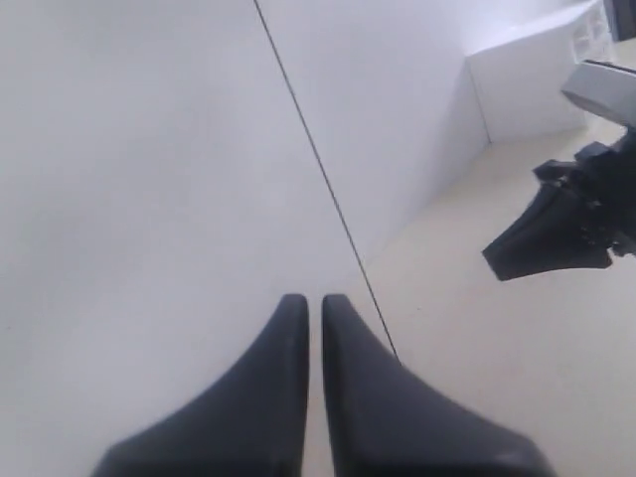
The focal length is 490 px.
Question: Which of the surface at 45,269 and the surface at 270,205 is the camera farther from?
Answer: the surface at 270,205

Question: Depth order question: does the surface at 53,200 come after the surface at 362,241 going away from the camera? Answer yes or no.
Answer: no

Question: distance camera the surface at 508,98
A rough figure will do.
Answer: 122 centimeters

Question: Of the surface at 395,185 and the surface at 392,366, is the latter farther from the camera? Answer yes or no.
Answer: no

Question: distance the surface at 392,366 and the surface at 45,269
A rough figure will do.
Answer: 52 centimeters

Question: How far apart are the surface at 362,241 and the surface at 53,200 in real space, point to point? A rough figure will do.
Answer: 51 centimeters

